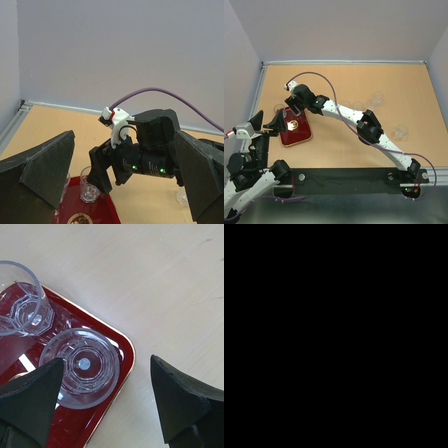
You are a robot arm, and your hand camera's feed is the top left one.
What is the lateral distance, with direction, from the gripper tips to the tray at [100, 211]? 6.8 centimeters left
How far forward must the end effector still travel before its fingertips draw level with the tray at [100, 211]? about 1.1 centimeters
